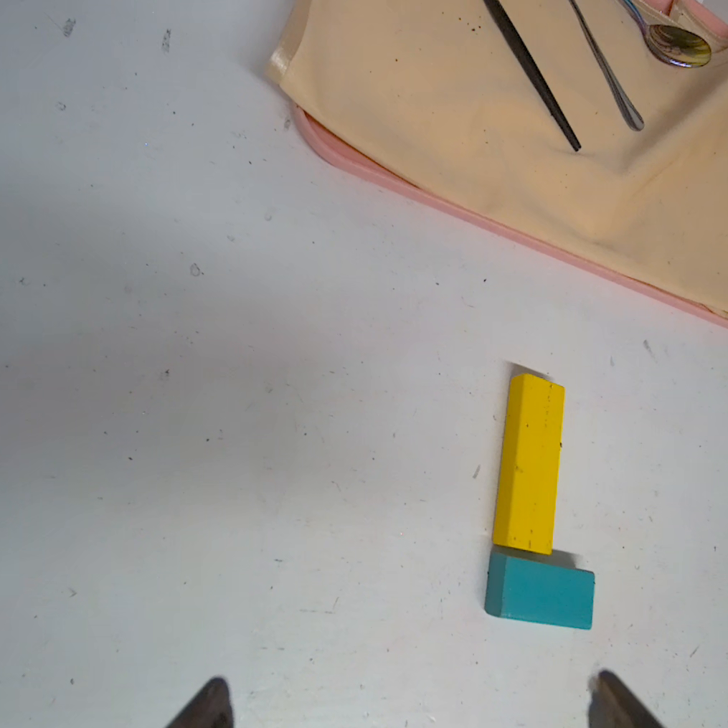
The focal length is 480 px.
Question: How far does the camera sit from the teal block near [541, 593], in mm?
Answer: About 250 millimeters from the camera.

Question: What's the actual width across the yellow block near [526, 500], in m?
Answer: Around 0.033 meters across.

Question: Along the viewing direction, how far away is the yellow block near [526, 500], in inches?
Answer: Depth: 10.1 inches.

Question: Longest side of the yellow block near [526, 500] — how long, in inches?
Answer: About 3.5 inches.

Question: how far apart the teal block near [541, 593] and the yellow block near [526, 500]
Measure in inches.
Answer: About 1.8 inches apart.

